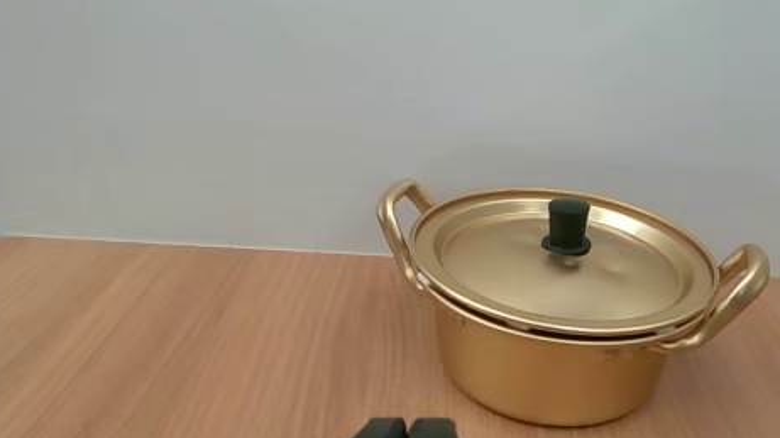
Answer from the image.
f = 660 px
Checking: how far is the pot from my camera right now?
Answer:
around 32.1 cm
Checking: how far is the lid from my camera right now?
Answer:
around 34.6 cm
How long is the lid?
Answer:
around 16.2 cm
